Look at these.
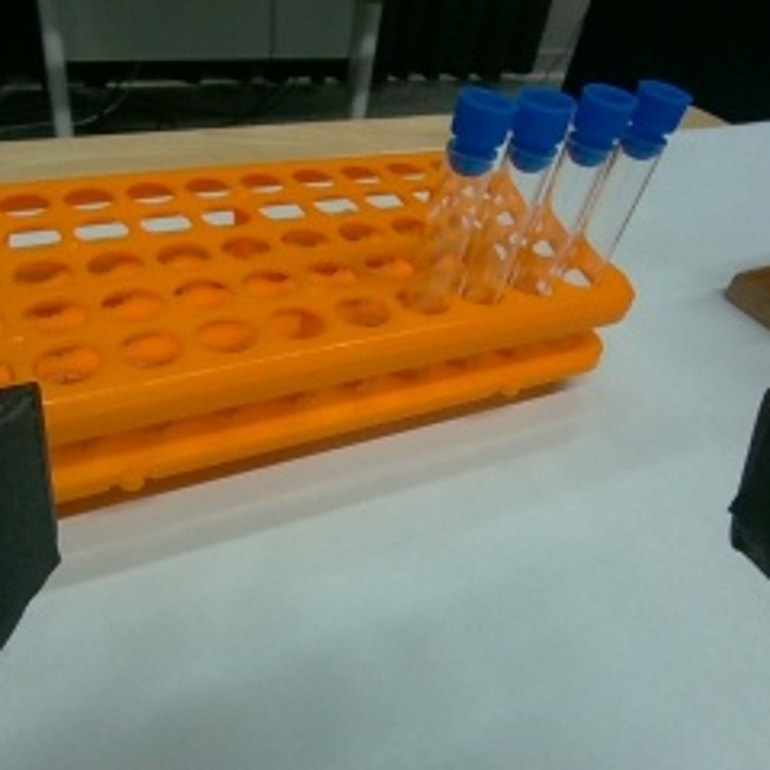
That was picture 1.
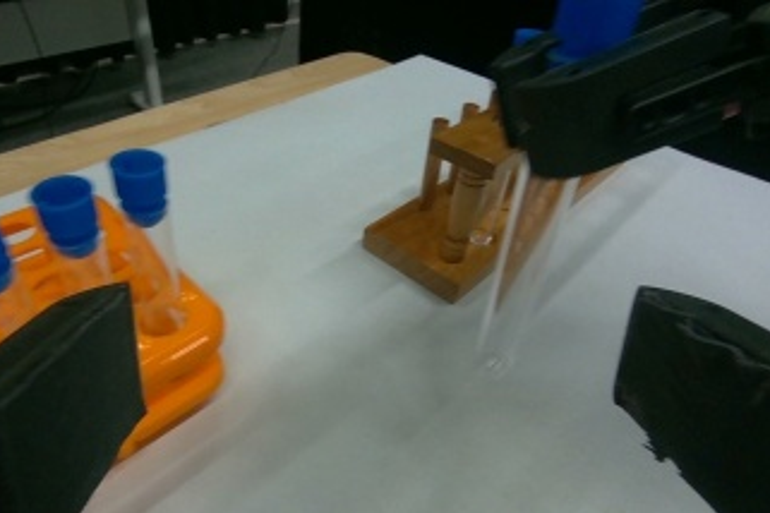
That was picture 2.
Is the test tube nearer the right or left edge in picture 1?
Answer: right
